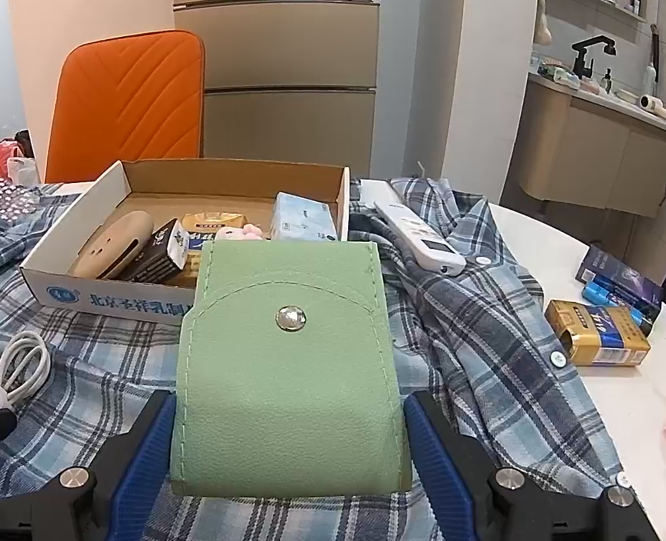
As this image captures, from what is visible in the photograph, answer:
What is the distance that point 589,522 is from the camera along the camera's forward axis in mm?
60

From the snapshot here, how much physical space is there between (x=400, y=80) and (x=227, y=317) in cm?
158.7

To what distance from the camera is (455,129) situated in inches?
45.19

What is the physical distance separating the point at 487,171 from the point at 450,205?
0.955 metres

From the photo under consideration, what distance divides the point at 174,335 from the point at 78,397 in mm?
77

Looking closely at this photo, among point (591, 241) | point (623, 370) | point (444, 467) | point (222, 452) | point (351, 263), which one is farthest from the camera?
point (591, 241)

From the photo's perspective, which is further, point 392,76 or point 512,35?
point 392,76

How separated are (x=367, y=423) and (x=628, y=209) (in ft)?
5.719

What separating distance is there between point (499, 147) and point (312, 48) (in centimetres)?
66.0

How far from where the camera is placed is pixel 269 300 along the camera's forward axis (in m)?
0.138

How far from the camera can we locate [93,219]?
0.338 m

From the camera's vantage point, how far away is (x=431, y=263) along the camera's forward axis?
0.291 metres

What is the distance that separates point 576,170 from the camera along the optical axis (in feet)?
4.001

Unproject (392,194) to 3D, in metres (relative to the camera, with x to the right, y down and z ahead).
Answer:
(0.068, -0.086, 0.453)

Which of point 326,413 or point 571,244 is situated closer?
point 326,413

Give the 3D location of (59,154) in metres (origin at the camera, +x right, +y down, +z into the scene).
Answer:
(-0.526, -0.236, 0.638)

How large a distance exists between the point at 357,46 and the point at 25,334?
3.223 feet

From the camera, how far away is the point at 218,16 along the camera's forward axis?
84.7 centimetres

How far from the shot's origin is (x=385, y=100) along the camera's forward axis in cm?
153.3

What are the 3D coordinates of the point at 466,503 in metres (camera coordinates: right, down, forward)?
(0.028, 0.045, 0.068)

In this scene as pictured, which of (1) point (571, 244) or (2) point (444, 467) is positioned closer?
(2) point (444, 467)

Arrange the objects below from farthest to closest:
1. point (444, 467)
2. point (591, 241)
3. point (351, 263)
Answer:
point (591, 241) → point (351, 263) → point (444, 467)

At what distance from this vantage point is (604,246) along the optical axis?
6.138ft
